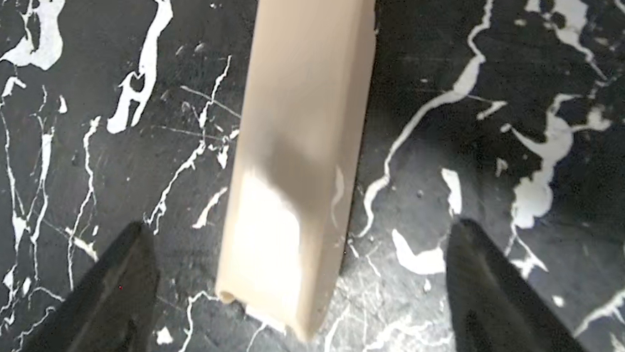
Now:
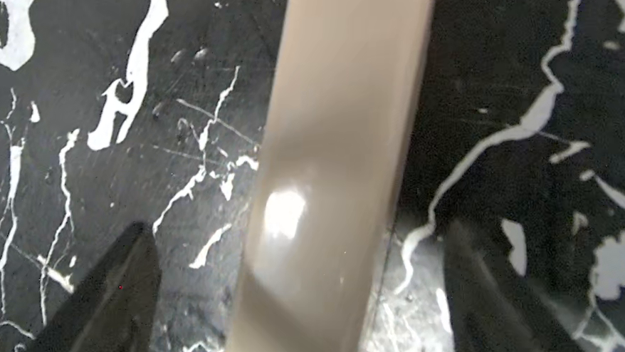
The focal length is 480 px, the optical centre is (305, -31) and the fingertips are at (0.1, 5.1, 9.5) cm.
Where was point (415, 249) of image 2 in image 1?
[374, 198]
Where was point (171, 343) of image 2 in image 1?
[179, 294]
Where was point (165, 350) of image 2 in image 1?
[173, 300]
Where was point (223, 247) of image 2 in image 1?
[220, 209]
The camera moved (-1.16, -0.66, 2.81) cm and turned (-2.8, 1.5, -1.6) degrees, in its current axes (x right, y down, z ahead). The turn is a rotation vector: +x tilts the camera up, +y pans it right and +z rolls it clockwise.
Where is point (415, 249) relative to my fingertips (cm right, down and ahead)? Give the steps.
Match in image 1: (374, 198)
Lens distortion: small
Without the rotation = (374, 198) rotated by (2.8, -1.5, 1.6) degrees = (354, 171)
Parallax in y = 171 - 249 = -78 px
Pixels from centre = 171 - (-31) = 202 px
Depth = (focal length × move down - pixels from centre × move ahead) / parallax = (480 × (-0.66) - 202 × 2.81) / (-78) = (-316.8 - 567.62) / (-78) = -884.42 / (-78) = 11.3 cm
Right of the camera ≈ 2.6 cm
Down from the camera ≈ 6.1 cm
Offset = (right, down, depth) - fingertips = (2.6, 6.1, 11.3) - (0.1, 5.1, 9.5) = (2.5, 1.0, 1.8) cm
Would closing now pinch that exact spot? maybe
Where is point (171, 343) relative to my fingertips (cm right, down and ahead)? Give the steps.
Match in image 1: (179, 294)
Lens distortion: small
Without the rotation = (179, 294) rotated by (2.8, -1.5, 1.6) degrees = (161, 259)
Parallax in y = 259 - 343 = -84 px
Pixels from centre = 259 - (-31) = 290 px
Depth = (focal length × move down - pixels from centre × move ahead) / parallax = (480 × (-0.66) - 290 × 2.81) / (-84) = (-316.8 - 814.9) / (-84) = -1131.7 / (-84) = 13.5 cm
Right of the camera ≈ -3.8 cm
Down from the camera ≈ 9.8 cm
Offset = (right, down, depth) - fingertips = (-3.8, 9.8, 13.5) - (0.1, 5.1, 9.5) = (-3.9, 4.7, 4.0) cm
Would closing now pinch that exact spot? no
